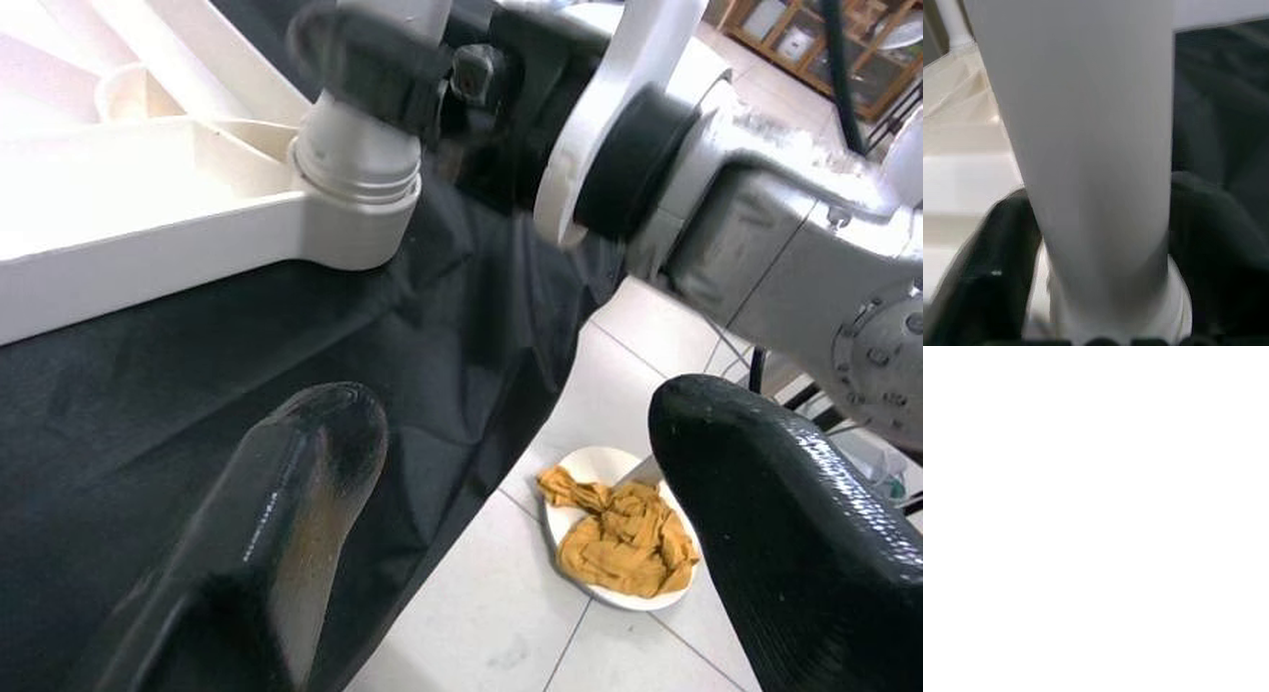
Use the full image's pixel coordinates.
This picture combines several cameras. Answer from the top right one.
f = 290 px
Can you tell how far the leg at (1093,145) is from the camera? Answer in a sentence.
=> The distance between the camera and the leg at (1093,145) comes out to 0.055 m.
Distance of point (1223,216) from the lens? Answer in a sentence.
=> The distance between the camera and point (1223,216) comes out to 0.063 m.
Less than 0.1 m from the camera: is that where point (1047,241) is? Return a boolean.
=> True
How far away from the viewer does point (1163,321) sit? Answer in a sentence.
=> Relative to the camera, point (1163,321) sits at a depth of 0.082 m.
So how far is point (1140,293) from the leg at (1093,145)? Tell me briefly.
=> Straight-line distance, point (1140,293) to the leg at (1093,145): 0.041 m.
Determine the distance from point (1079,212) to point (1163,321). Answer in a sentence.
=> The distance separating point (1079,212) and point (1163,321) is roughly 0.044 m.
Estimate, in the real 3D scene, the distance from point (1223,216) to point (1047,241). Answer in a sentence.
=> The 3D distance between point (1223,216) and point (1047,241) comes to 0.041 m.
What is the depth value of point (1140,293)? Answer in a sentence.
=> From the viewpoint of this photo, point (1140,293) is 0.073 m away.
